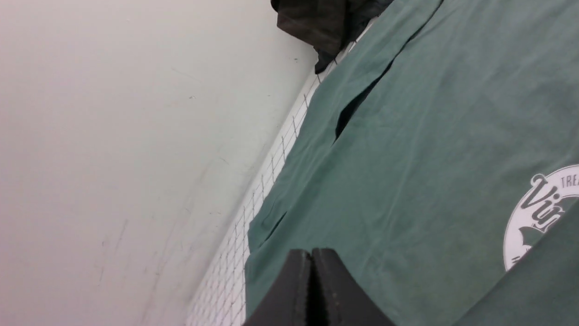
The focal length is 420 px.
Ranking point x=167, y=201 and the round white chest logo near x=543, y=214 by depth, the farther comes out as point x=167, y=201.
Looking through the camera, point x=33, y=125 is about 792 mm away.
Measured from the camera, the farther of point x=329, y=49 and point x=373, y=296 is point x=329, y=49.
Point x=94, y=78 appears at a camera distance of 756 mm.
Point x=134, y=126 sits 821 mm from the camera.
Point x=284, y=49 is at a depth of 762 mm.
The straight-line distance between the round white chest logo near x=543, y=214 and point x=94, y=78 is 736 mm.
